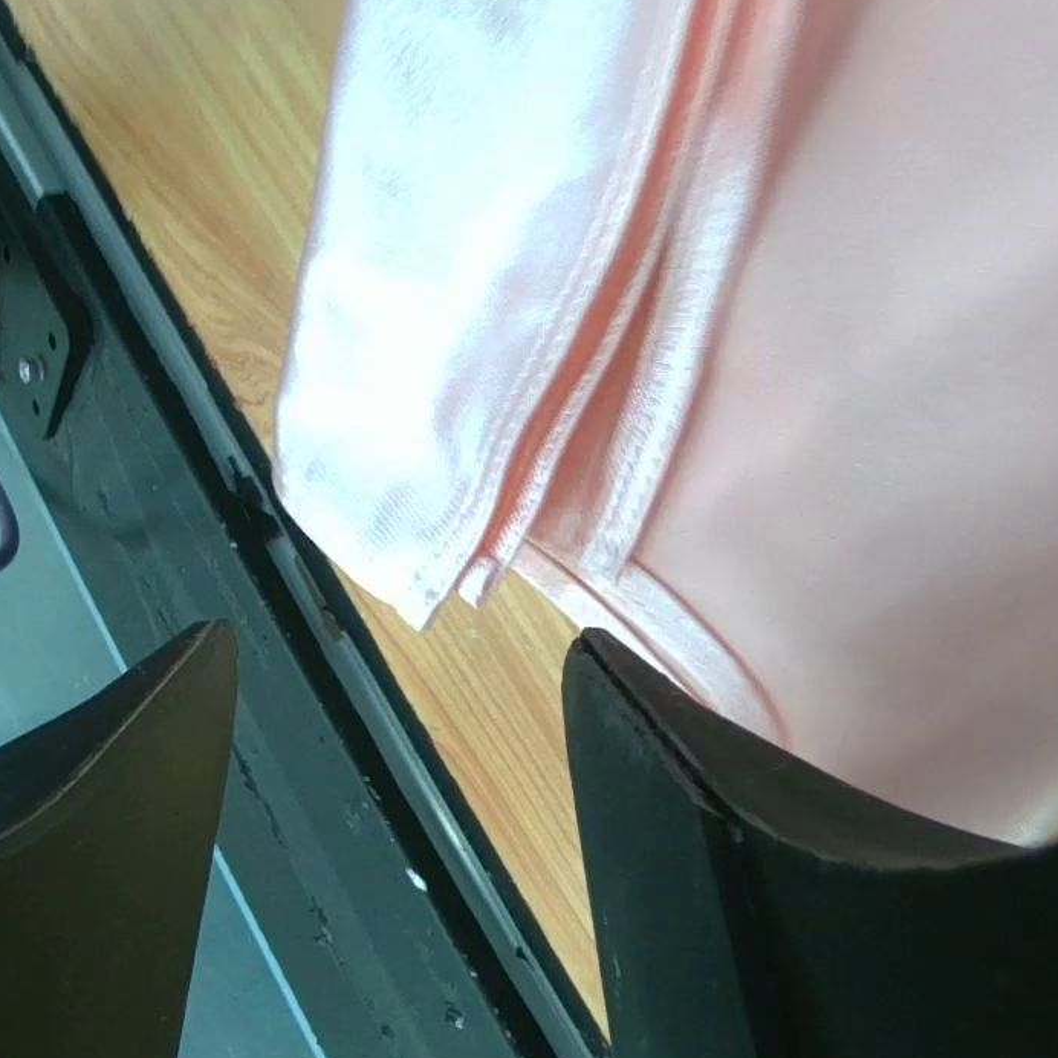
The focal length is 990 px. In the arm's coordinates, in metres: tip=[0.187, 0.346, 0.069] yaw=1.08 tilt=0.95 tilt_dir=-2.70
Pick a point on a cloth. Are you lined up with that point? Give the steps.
Cloth: pixel (843, 297)
Going straight down, the gripper lands at: (630, 538)
Gap right in the image ≈ 0.035 m
Gap up in the image ≈ 0.048 m
Image right, in the arm's axes = (cos(yaw), sin(yaw)) = (cos(1.08), sin(1.08)) = (0.471, 0.882)
Image up, in the arm's axes = (-sin(yaw), cos(yaw)) = (-0.882, 0.471)
Move = gap right × image right + gap up × image up = 0.035 × (0.471, 0.882) + 0.048 × (-0.882, 0.471) = (-0.026, 0.053) m
Target = tip + move = (0.187, 0.346) + (-0.026, 0.053) = (0.161, 0.399) m
Length of the move = √((-0.026)² + 0.053²) = 0.059 m
Lined up (within 0.02 m)? 0.059 ≥ 0.02, so no
